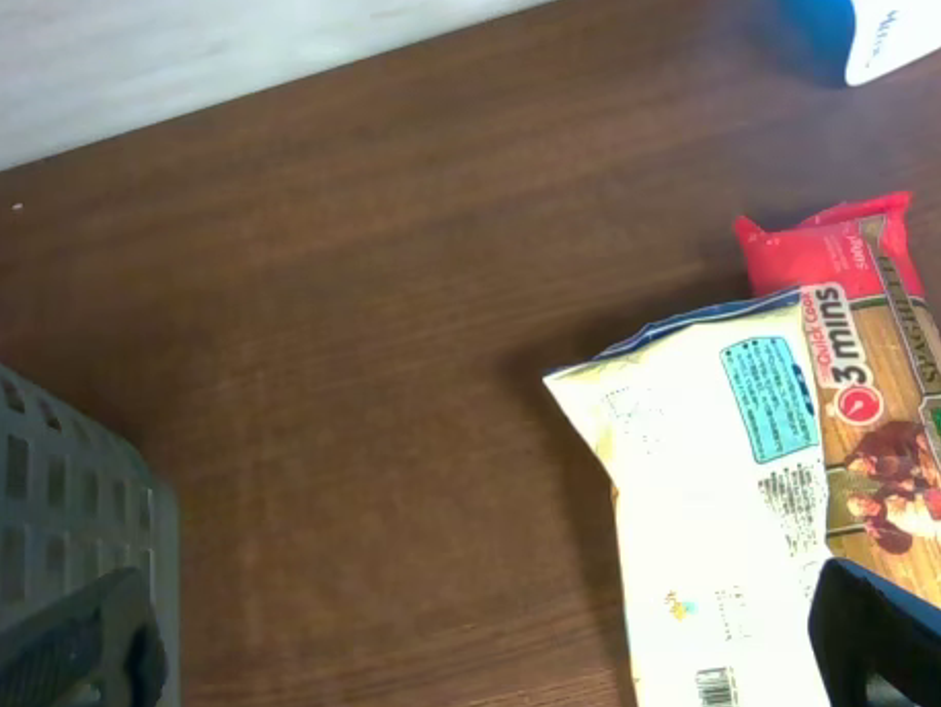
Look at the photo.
Input: Does the barcode lie closer than 7 inches to the tips of the claw? Yes or no?
Output: no
